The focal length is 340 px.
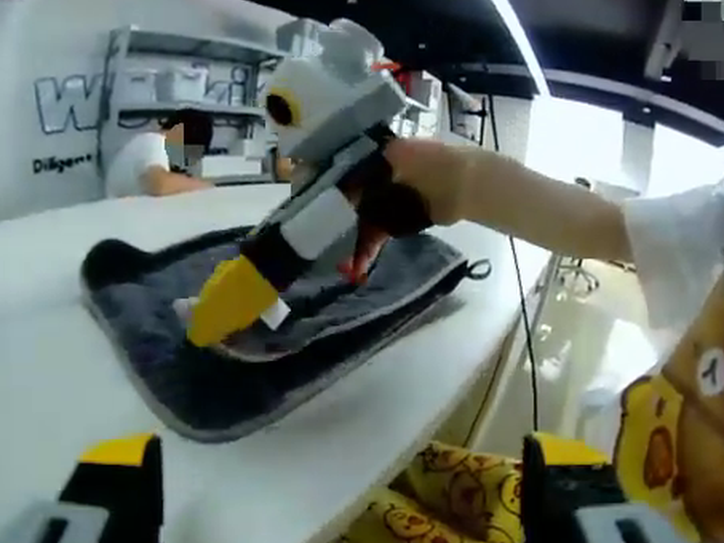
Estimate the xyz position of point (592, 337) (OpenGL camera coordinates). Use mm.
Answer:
(1821, -500, -2172)

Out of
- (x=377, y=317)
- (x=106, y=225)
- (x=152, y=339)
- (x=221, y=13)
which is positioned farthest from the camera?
(x=221, y=13)

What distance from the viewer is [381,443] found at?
0.169 meters

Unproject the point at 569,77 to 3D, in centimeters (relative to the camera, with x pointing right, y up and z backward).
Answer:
(377.6, 358.9, -451.5)

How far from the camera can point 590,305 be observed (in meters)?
2.844

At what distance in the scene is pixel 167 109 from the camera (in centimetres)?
198.8

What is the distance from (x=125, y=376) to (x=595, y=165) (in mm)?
7220

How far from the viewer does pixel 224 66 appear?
2.849 meters

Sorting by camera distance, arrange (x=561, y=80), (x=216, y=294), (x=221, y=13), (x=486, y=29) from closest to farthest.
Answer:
(x=216, y=294) → (x=221, y=13) → (x=486, y=29) → (x=561, y=80)

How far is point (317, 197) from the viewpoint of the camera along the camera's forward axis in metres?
0.164

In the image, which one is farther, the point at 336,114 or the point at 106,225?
the point at 106,225

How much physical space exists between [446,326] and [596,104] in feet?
24.296

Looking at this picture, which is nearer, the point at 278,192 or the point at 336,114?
the point at 336,114

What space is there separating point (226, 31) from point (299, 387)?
3.788m

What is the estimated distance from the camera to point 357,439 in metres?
0.170

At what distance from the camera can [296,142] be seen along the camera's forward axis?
18.3cm

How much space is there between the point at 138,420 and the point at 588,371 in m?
2.311

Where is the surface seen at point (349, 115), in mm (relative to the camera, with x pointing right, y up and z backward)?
(-7, 86, -172)

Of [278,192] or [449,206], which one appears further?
[278,192]

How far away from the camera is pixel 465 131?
2341 mm

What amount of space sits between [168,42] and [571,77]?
619.6cm

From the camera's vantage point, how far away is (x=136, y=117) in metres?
2.141

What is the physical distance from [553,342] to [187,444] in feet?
8.022
